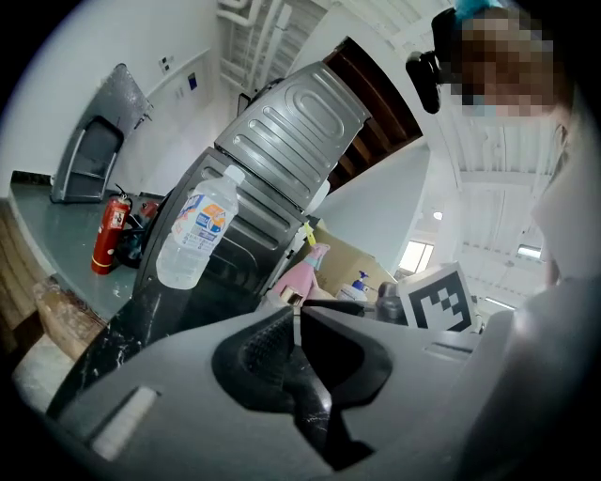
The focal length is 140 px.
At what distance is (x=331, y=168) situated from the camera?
0.66m

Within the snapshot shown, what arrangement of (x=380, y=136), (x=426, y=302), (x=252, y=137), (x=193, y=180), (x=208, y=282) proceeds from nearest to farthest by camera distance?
(x=426, y=302), (x=208, y=282), (x=193, y=180), (x=252, y=137), (x=380, y=136)

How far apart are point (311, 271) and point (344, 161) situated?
6.047 feet

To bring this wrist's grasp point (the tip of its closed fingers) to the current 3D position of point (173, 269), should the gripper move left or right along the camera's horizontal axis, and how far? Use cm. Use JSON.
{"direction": "left", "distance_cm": 18.5}

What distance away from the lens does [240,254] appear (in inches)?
21.95

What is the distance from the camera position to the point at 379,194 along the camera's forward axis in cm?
145.6

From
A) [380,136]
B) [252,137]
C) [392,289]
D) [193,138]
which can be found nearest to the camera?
[392,289]

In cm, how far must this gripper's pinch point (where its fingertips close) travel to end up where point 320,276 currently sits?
58.0

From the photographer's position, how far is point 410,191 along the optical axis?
114.2 cm

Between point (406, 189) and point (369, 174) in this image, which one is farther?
point (369, 174)

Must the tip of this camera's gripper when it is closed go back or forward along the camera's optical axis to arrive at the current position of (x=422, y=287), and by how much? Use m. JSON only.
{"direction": "back", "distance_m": 0.019}

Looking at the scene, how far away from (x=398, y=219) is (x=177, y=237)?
145.0 cm

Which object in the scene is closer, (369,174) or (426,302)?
(426,302)

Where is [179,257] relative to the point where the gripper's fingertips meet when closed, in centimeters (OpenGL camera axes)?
(-17.3, 2.7, -4.9)

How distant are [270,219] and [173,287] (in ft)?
1.50

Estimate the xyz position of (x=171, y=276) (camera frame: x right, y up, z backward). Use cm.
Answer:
(-18.3, -5.4, -15.7)

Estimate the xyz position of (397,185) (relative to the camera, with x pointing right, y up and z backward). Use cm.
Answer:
(105.3, 57.9, -130.5)

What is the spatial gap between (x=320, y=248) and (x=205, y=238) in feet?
0.82

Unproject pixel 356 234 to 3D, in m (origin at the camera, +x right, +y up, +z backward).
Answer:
(0.601, 0.049, -1.459)

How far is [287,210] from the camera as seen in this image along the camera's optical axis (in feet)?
2.01

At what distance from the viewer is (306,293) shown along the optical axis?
0.33m

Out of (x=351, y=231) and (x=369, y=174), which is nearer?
(x=351, y=231)

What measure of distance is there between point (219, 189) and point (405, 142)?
2.02 metres

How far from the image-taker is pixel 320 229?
86.7 centimetres

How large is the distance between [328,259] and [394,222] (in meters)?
0.90

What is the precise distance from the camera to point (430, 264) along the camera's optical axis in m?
1.35

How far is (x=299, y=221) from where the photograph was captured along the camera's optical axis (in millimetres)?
645
